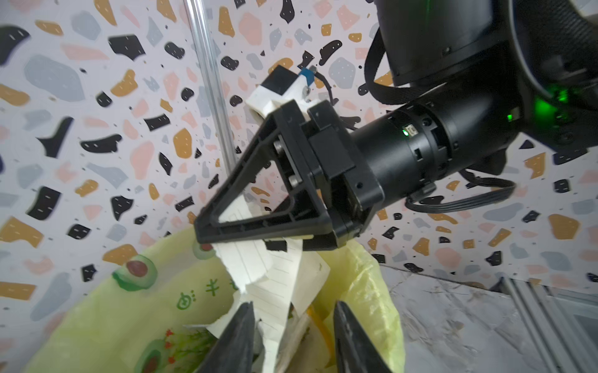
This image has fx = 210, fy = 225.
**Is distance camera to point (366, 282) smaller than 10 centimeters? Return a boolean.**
false

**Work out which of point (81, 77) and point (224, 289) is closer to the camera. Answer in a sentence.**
For point (81, 77) versus point (224, 289), closer to the camera is point (224, 289).

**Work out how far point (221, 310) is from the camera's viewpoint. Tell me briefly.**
Judging by eye, point (221, 310) is 27.9 centimeters from the camera.

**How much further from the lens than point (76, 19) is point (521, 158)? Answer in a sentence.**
The distance from the camera to point (521, 158) exceeds that to point (76, 19) by 7.3 centimeters.

